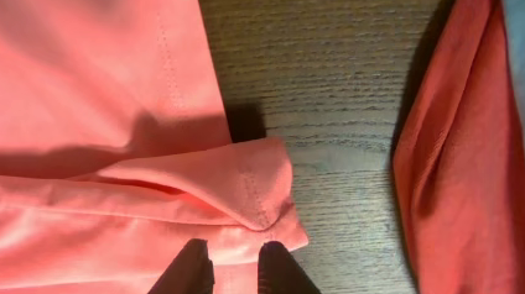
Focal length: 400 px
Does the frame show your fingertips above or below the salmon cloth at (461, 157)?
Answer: below
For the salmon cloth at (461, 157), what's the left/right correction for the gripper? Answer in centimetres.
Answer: right: 8.7
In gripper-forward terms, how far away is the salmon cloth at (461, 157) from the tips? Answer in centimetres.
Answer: 6.1
